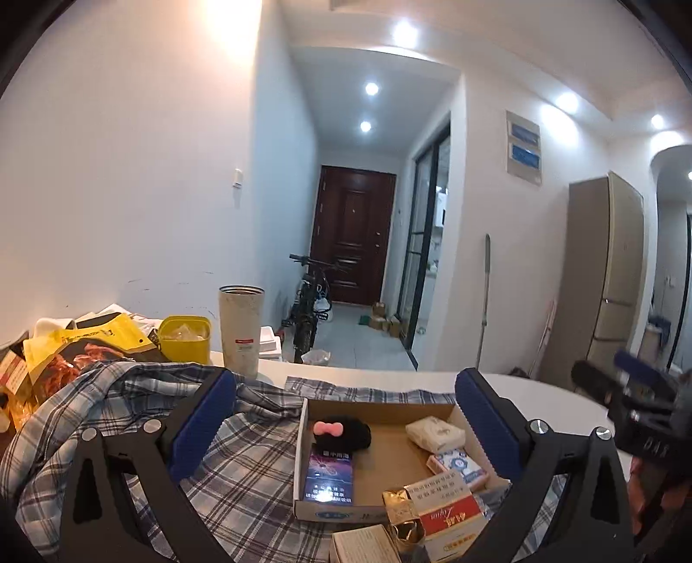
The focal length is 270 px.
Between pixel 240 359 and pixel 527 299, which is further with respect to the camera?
pixel 527 299

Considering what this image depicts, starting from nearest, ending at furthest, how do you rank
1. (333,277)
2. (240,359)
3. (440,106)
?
(240,359), (440,106), (333,277)

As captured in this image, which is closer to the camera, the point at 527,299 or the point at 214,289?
the point at 214,289

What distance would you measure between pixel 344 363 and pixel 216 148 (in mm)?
1915

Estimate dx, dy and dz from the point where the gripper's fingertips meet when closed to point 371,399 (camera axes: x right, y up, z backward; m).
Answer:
(0.046, -0.157, -0.316)

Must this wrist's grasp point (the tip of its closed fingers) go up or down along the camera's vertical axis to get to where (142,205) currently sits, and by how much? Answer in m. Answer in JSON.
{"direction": "up", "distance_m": 0.288}

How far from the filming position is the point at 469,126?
4.391 ft

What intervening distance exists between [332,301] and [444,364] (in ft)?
9.347

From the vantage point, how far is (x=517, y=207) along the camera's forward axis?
4.666ft

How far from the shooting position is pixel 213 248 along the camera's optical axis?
43.54 inches

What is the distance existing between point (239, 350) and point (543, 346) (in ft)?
6.629

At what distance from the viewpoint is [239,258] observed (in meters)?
1.450

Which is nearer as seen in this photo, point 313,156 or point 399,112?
point 399,112

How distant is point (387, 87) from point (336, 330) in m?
2.611

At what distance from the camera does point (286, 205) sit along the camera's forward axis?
2.306 meters

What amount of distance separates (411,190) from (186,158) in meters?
2.908

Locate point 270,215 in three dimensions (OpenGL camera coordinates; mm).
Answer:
(-567, 572, -1872)

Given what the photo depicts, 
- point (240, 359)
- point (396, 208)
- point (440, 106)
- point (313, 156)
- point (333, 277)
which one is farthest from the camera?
point (333, 277)

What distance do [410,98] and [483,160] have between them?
112.7 cm

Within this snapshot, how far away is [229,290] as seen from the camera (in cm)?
43.7

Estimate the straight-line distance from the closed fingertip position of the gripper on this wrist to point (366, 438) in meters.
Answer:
0.219

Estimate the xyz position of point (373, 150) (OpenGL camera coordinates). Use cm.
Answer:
(41.9, 217.3, -364.9)

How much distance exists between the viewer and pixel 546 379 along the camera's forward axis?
4.873 ft

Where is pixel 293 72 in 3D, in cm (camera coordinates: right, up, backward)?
(-41.6, 174.9, -155.2)

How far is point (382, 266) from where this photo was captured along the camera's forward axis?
4.207 metres

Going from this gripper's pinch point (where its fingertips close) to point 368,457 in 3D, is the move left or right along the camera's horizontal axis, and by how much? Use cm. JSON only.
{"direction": "right", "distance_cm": 2.9}

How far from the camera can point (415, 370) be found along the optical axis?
7.377 feet
